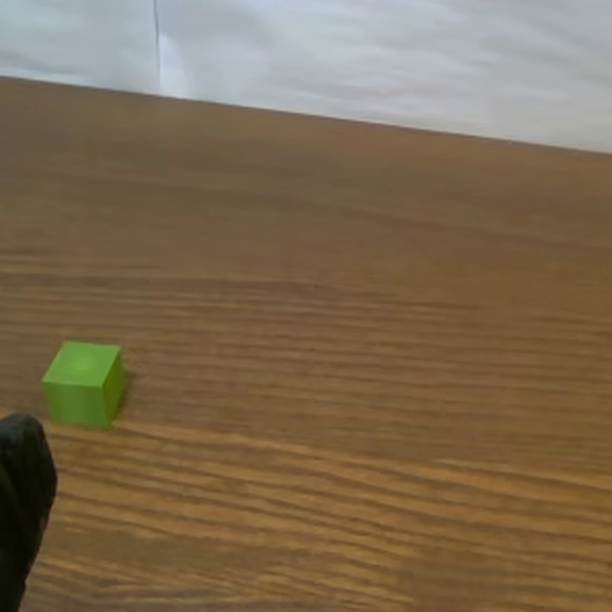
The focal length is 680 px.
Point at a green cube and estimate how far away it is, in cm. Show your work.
Position in the image: (85, 374)
Edges: (79, 424), (87, 344)
Apparent size = √((87 - 79)² + (424 - 344)²) = 80 px
Real size ≈ 3.6 cm
Depth = focal length × real size / apparent size = 680 × 3.6 / 80 = 30.6 cm
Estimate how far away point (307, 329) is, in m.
0.381
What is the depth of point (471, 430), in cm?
32.7
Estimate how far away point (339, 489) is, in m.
0.290
